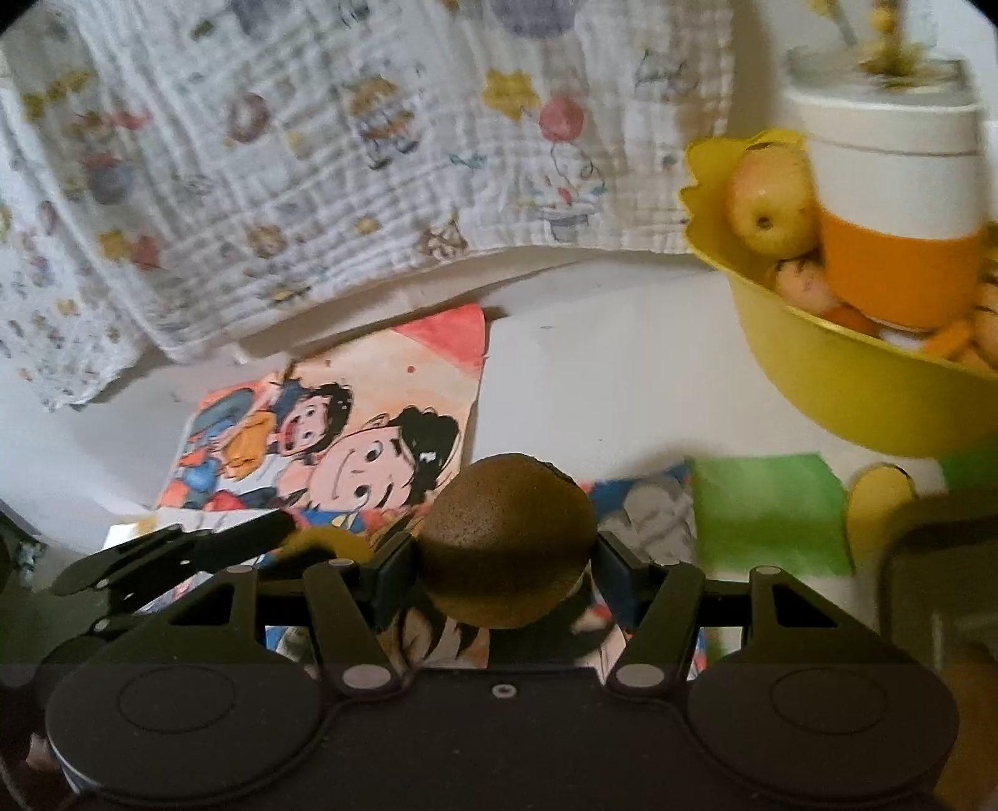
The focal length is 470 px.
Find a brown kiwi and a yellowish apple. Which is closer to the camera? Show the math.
Brown kiwi: at (507, 539), depth ≈ 12.4 cm
Yellowish apple: at (771, 189), depth ≈ 15.9 cm
Compare the depths: 12.4 < 15.9
Answer: brown kiwi
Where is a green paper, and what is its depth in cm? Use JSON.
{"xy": [771, 511], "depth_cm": 17.6}
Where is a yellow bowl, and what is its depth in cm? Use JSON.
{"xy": [892, 401], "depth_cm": 11.8}
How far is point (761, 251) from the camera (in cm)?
18.0
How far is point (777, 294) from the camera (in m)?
0.188
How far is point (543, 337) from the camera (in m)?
0.307
